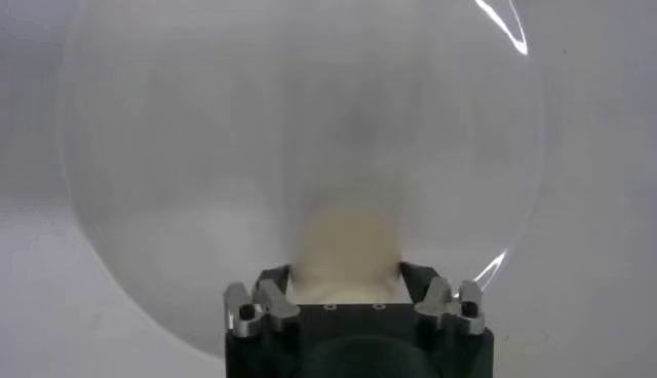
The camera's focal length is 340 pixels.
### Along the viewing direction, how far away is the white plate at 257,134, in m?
0.221 m

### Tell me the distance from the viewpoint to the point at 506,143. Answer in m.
0.252 m

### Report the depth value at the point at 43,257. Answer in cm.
20.6 cm

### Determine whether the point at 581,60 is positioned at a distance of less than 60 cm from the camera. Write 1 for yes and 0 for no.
1

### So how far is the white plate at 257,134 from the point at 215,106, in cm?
3.1 cm

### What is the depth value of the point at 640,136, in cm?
30.4 cm

